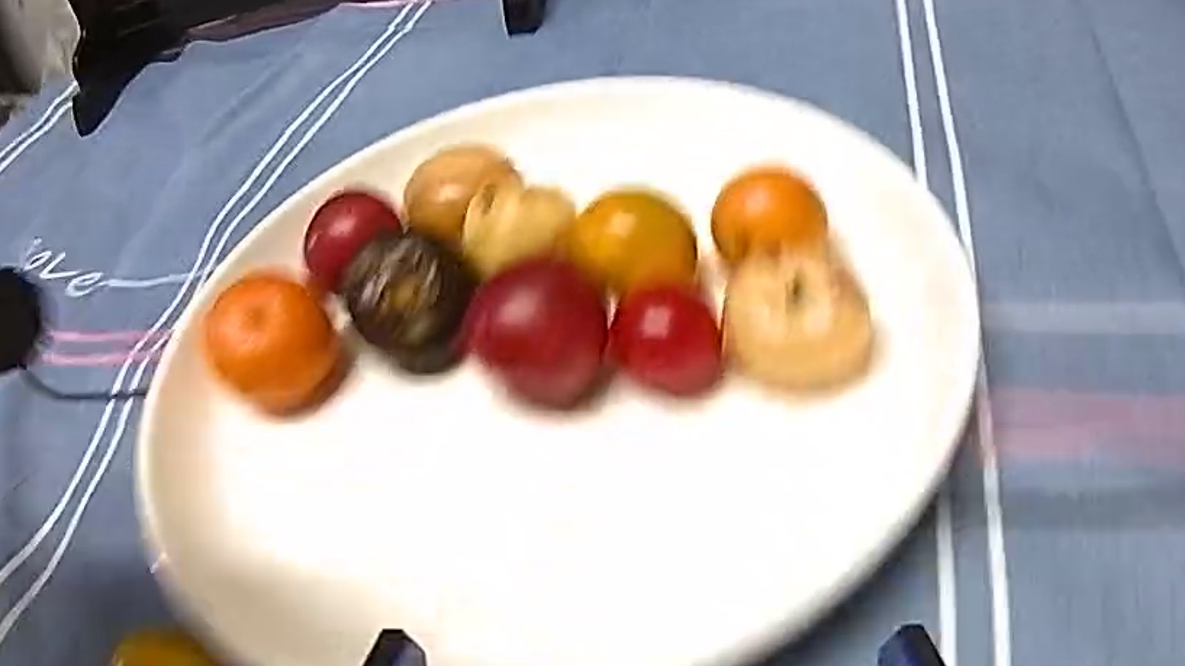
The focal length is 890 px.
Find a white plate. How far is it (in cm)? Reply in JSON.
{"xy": [583, 568], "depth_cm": 22.9}
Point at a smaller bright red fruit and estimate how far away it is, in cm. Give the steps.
Location: (665, 331)
Endpoints: (609, 340), (720, 340)
Size in the image = 720 - 609 = 111 px
True size: about 3.1 cm
Depth = focal length * true size / size in the image = 890 * 3.1 / 111 = 24.9 cm
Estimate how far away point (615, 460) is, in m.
0.25
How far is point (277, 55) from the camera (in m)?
0.50
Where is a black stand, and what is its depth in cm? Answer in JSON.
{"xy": [132, 29], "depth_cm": 54.0}
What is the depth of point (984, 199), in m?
0.29
